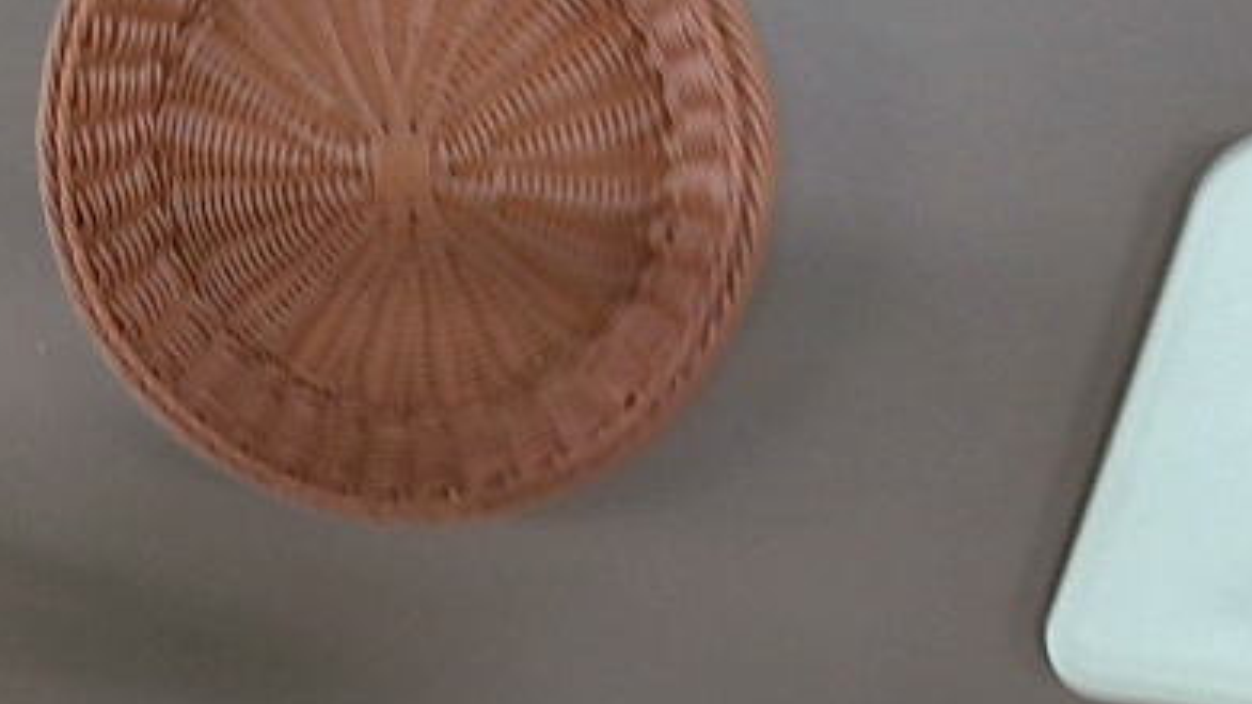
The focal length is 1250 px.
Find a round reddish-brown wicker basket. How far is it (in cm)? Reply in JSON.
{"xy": [405, 107], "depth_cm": 52.3}
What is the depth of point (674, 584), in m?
0.60
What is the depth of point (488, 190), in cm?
53.3
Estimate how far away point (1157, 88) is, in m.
0.50
